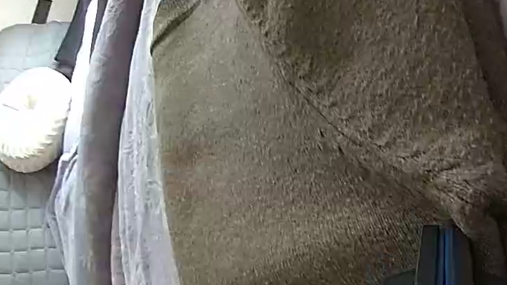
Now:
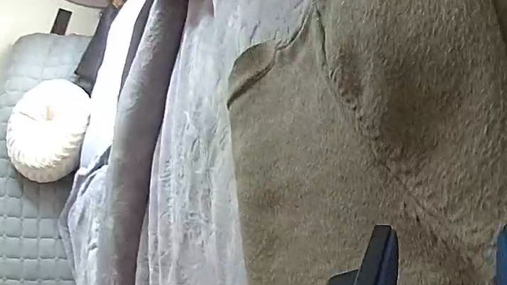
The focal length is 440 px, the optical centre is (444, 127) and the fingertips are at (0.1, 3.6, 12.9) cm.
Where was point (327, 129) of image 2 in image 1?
[241, 57]
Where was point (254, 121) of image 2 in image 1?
[175, 65]
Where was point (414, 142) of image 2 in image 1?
[325, 51]
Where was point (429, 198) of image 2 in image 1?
[348, 120]
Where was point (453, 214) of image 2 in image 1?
[381, 136]
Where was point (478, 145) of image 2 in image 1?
[407, 43]
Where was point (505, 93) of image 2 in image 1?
out of view
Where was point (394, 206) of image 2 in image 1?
[310, 137]
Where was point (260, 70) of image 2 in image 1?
[185, 11]
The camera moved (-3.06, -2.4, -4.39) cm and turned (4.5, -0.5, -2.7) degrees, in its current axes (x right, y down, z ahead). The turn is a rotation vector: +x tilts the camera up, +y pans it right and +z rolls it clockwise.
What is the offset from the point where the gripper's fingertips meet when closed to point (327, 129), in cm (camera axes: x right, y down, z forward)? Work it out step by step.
Same point in image 1: (241, 57)
Lens distortion: too large to triangulate
Estimated depth ≈ 24.6 cm
Right of the camera ≈ -6.7 cm
Down from the camera ≈ 0.1 cm
Offset = (right, down, depth) − fingertips = (-6.7, 0.1, 24.6) − (0.1, 3.6, 12.9) = (-6.8, -3.5, 11.7) cm
Between the fingers? no
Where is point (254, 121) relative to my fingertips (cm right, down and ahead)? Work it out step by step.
Same point in image 1: (175, 65)
Lens distortion: too large to triangulate
Estimated depth ≈ 28.3 cm
Right of the camera ≈ -13.1 cm
Down from the camera ≈ -0.4 cm
Offset = (right, down, depth) − fingertips = (-13.1, -0.4, 28.3) − (0.1, 3.6, 12.9) = (-13.2, -4.0, 15.4) cm
Between the fingers? no
